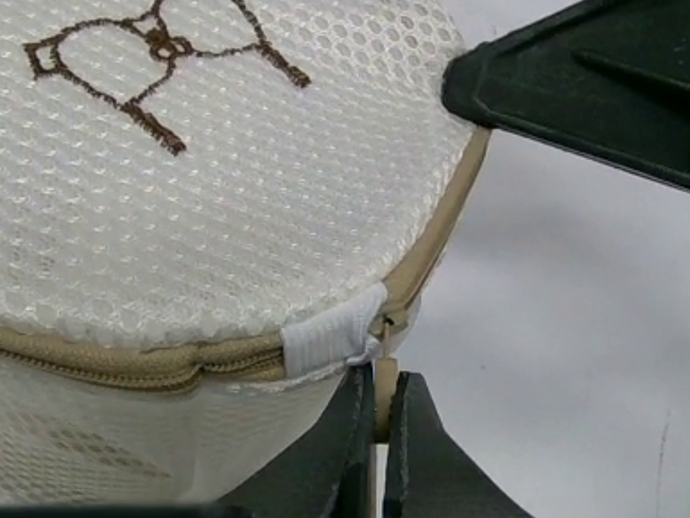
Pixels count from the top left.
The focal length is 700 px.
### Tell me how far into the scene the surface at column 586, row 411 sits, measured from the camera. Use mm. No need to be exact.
449 millimeters

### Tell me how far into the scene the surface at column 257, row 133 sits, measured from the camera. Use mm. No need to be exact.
152 millimeters

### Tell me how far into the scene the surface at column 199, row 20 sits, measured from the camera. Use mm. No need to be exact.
163 millimeters

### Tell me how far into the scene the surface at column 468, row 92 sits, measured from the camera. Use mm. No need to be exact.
180 millimeters

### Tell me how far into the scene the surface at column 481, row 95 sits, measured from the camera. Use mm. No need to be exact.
180 millimeters

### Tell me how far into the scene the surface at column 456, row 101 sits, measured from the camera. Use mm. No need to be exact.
181 millimeters

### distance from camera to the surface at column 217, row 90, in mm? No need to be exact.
155 millimeters

